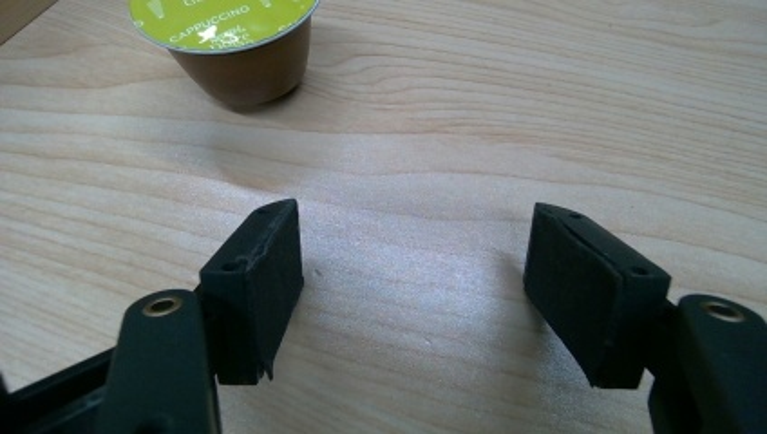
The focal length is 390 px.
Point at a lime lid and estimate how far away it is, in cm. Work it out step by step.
Pixel: (198, 26)
Opposite edges: (136, 26), (295, 26)
Apparent size = 295 - 136 = 159 px
Real size ≈ 4.2 cm
Distance from the camera = focal length × real size / apparent size = 390 × 4.2 / 159 = 10.3 cm
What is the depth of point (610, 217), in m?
0.117
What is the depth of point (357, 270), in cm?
10.8
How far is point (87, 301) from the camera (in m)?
0.103
